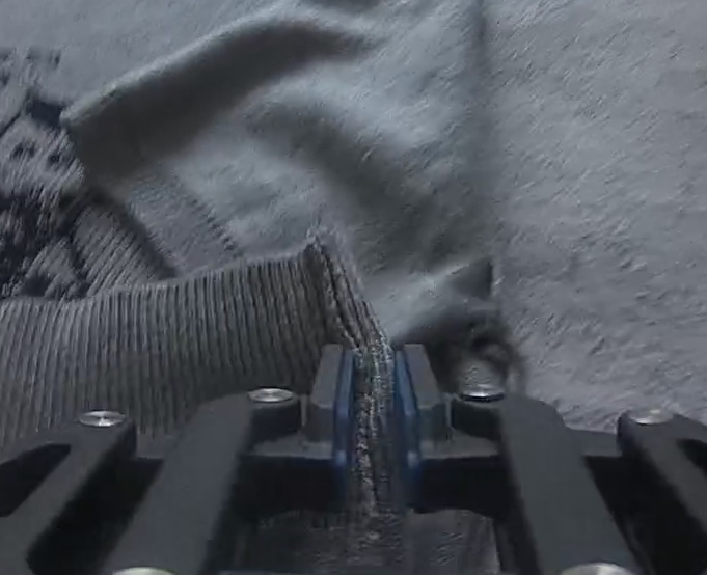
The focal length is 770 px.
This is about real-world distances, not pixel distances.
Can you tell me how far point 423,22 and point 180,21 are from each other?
3.99 inches

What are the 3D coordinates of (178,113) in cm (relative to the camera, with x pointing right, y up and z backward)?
(-5.8, 5.6, -24.6)

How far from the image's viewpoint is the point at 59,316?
169mm

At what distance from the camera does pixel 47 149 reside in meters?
0.248

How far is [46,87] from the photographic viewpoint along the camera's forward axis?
0.891 ft

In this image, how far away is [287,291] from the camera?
0.512ft

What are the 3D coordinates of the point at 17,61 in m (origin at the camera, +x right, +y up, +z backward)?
(-0.139, 0.088, -0.284)

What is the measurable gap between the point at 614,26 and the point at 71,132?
0.208 m

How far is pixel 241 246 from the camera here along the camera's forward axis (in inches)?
8.33

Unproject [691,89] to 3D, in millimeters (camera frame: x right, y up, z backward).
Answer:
(124, 69, -255)

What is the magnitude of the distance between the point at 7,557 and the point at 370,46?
234 millimetres

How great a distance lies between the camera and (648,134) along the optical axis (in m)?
0.242

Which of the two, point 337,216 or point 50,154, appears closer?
point 337,216

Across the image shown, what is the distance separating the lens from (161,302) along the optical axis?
16.1 centimetres

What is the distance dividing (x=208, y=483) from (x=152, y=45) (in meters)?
0.245

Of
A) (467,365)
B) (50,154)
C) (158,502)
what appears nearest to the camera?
(158,502)

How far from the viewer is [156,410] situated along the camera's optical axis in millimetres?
154

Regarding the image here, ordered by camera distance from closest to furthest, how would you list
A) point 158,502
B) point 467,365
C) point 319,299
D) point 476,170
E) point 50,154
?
point 158,502
point 319,299
point 467,365
point 476,170
point 50,154

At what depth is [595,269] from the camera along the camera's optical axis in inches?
8.21

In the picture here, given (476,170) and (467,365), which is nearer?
(467,365)

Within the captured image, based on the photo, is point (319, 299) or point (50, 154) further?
point (50, 154)

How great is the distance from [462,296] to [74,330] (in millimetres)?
93

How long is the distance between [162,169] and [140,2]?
0.113 meters
